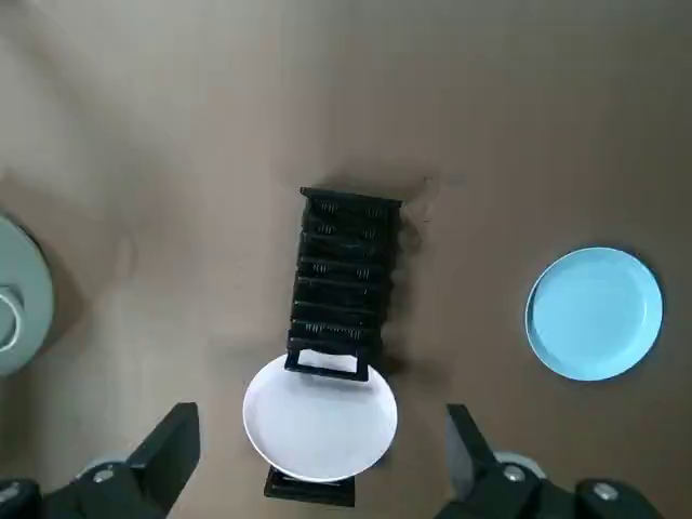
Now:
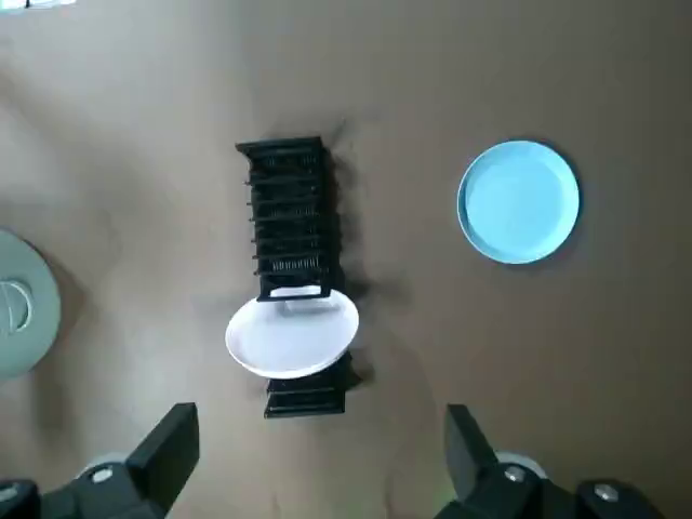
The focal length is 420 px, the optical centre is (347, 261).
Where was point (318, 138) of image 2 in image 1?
[394, 202]
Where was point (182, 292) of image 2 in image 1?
[195, 328]
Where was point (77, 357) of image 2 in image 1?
[59, 373]
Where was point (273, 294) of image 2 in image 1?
[301, 360]
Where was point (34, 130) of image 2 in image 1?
[60, 106]
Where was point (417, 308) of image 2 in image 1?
[454, 402]
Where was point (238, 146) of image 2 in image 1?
[303, 190]
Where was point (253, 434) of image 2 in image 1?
[242, 496]
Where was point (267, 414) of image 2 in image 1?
[269, 493]
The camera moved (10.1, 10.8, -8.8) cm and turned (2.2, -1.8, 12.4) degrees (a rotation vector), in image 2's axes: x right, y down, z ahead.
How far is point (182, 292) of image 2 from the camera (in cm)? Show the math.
In image 1: (195, 328)
Lens distortion: small
With the camera's turn undone = (195, 328) rotated by (-2.2, 1.8, -12.4) degrees = (228, 373)
Disparity in y = 373 - 292 = 81 px
Pixels from centre = 373 - 261 = 112 px
Depth = (focal length * move down - pixels from centre * move ahead) / disparity = (420 * 10.8 - 112 * (-8.8)) / 81 = (4536 - (-985.6)) / 81 = 5521.6 / 81 = 68.2 cm
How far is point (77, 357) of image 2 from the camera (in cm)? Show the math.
In image 1: (59, 373)
Lens distortion: small
With the camera's turn undone = (59, 373) rotated by (-2.2, 1.8, -12.4) degrees = (106, 446)
Disparity in y = 446 - 357 = 89 px
Pixels from centre = 446 - 261 = 185 px
Depth = (focal length * move down - pixels from centre * move ahead) / disparity = (420 * 10.8 - 185 * (-8.8)) / 89 = (4536 - (-1628)) / 89 = 6164 / 89 = 69.3 cm
